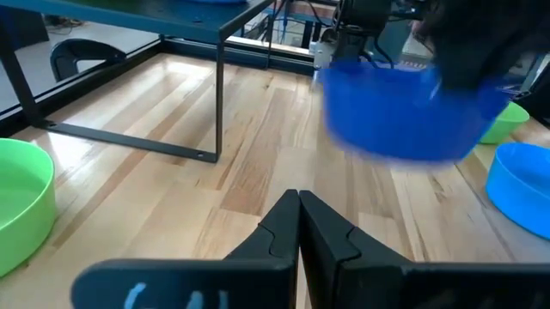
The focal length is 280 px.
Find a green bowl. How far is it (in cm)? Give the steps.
Location: (27, 196)
Edges: (27, 142), (27, 257)
Apparent size = 257 - 142 = 115 px
Real size: about 8.5 cm
Distance from the camera = focal length * real size / apparent size = 280 * 8.5 / 115 = 20.7 cm
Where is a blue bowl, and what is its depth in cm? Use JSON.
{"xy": [518, 181], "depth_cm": 25.6}
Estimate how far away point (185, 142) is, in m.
0.316
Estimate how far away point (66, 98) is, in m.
0.345
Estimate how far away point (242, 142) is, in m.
0.330
